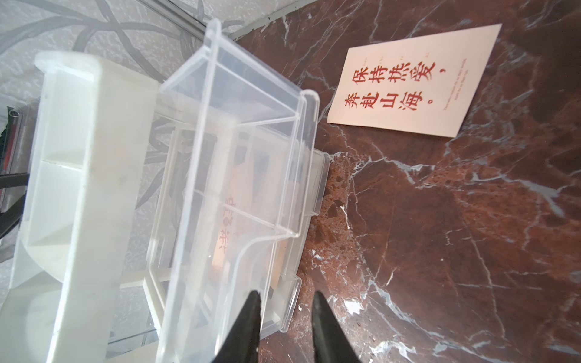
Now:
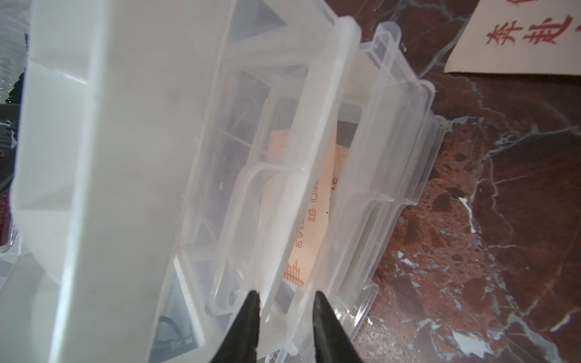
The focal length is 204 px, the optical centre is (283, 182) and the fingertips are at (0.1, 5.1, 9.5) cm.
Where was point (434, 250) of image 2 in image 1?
[331, 245]
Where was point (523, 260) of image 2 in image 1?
[371, 243]
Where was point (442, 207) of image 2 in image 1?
[333, 214]
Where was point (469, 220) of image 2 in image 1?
[346, 220]
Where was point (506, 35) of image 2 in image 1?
[353, 101]
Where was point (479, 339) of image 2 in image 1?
[357, 301]
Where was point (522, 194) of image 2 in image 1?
[368, 200]
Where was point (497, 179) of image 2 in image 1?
[357, 192]
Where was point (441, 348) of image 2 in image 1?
[339, 315]
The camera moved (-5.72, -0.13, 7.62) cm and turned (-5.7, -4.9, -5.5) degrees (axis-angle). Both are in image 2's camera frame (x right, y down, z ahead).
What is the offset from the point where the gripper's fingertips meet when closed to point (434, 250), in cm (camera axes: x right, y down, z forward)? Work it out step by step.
Same point in image 1: (331, 245)
Lens distortion: small
Corrected for the turn = (331, 245) rotated by (5.7, 4.9, 5.5) degrees = (343, 230)
Shift in x = 343 − 434 = -91 px
Pixels from centre = 343 − 283 = 60 px
Depth = (focal length × move right − pixels from centre × move ahead) ÷ shift = (204 × (-5.72) − 60 × 7.62) ÷ (-91) = (-1166.88 − 457.2) ÷ (-91) = -1624.08 ÷ (-91) = 17.8 cm
Right of the camera ≈ 13.2 cm
Down from the camera ≈ 5.5 cm
Offset = (right, down, depth) − fingertips = (13.2, 5.5, 17.8) − (0.1, 5.1, 9.5) = (13.1, 0.4, 8.3) cm
Between the fingers? no
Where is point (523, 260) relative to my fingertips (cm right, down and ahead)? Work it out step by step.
Same point in image 1: (371, 243)
Lens distortion: small
Corrected for the turn = (371, 243) rotated by (5.7, 4.9, 5.5) degrees = (384, 232)
Shift in x = 384 − 523 = -139 px
Pixels from centre = 384 − 283 = 101 px
Depth = (focal length × move right − pixels from centre × move ahead) ÷ shift = (204 × (-5.72) − 101 × 7.62) ÷ (-139) = (-1166.88 − 769.62) ÷ (-139) = -1936.5 ÷ (-139) = 13.9 cm
Right of the camera ≈ 16.4 cm
Down from the camera ≈ 5.0 cm
Offset = (right, down, depth) − fingertips = (16.4, 5.0, 13.9) − (0.1, 5.1, 9.5) = (16.3, -0.1, 4.4) cm
Between the fingers? no
